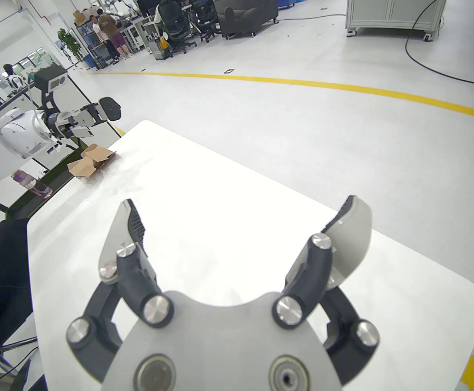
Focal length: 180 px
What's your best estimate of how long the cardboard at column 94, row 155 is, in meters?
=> 0.133
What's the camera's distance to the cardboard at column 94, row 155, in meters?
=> 0.588
